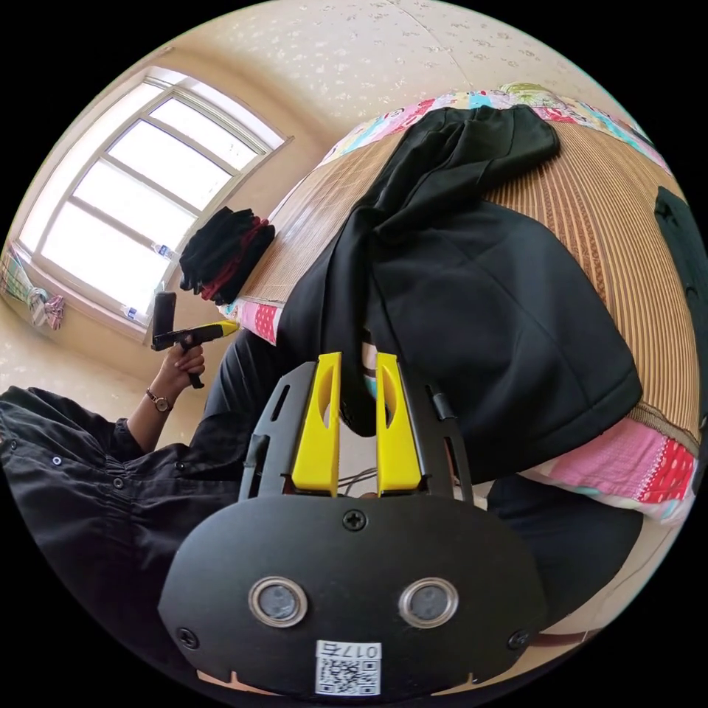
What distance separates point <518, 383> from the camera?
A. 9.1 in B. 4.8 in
B.
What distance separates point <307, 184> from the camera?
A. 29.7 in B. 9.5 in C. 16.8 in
A.
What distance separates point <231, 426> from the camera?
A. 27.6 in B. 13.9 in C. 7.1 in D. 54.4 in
B.
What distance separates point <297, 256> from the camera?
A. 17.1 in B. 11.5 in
A.
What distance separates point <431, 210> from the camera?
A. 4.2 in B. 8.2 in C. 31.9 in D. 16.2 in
B.
